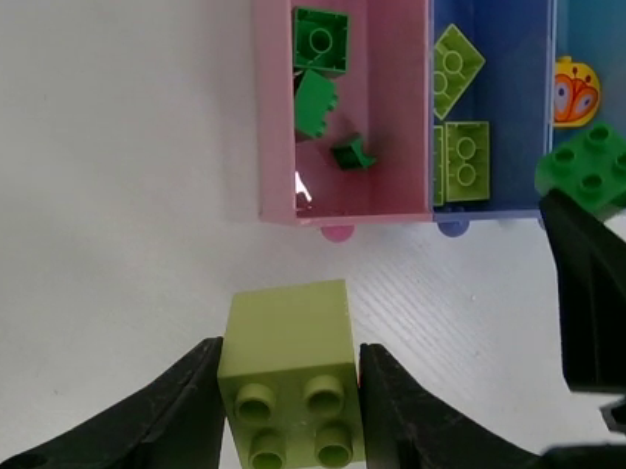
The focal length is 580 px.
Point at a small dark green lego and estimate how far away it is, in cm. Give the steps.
Location: (597, 168)
Opposite edges: (572, 197), (623, 139)
Span in pixels = sqrt((623 - 572)^2 + (197 - 139)^2) = 77 px
Real span ≈ 3.0 cm
Distance from the camera = focal length * real span / span in pixels = 580 * 3.0 / 77 = 22.6 cm
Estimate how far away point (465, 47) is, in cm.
34.5
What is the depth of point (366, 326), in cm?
37.6
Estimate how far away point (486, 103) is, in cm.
36.2
